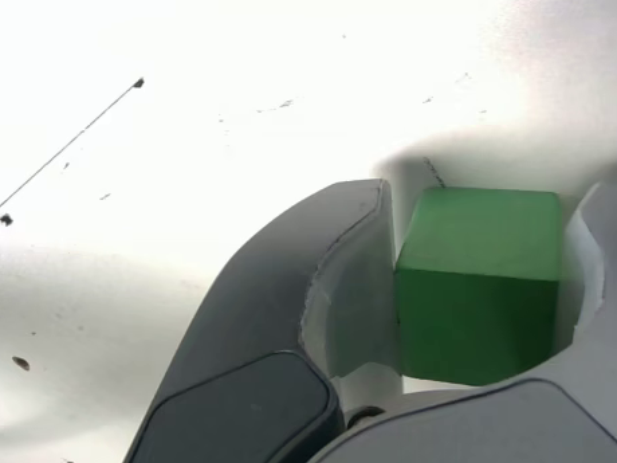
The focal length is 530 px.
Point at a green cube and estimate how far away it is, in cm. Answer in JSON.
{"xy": [478, 266], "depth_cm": 11.7}
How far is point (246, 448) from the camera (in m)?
0.063
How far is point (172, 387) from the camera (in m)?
0.072
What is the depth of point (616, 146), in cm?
13.7
